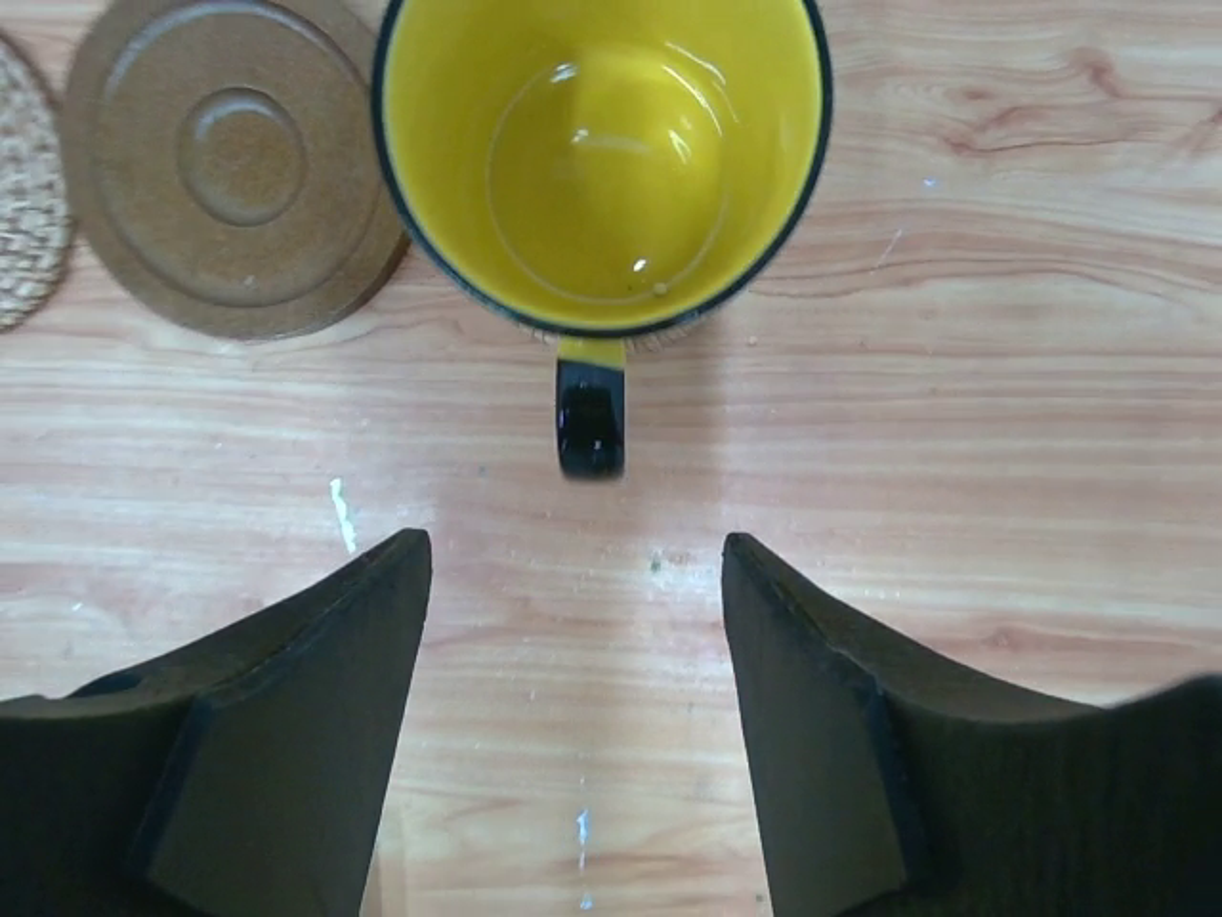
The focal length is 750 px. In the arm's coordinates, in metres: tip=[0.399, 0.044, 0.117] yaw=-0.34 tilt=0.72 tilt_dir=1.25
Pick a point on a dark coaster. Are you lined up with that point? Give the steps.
Dark coaster: at (226, 191)
Spot straight below the gripper: (592, 470)
Error right in the image ≈ -0.112 m
Error up in the image ≈ 0.088 m
Image right, in the arm's axes = (cos(yaw), sin(yaw)) = (cos(-0.34), sin(-0.34)) = (0.943, -0.333)
Image up, in the arm's axes = (-sin(yaw), cos(yaw)) = (0.333, 0.943)
Move = error right × image right + error up × image up = -0.112 × (0.943, -0.333) + 0.088 × (0.333, 0.943) = (-0.076, 0.120) m
Target = tip + move = (0.399, 0.044) + (-0.076, 0.120) = (0.323, 0.164) m
Distance to move = √((-0.076)² + 0.120²) = 0.142 m
Lined up (within 0.02 m)? 0.142 ≥ 0.02, so no
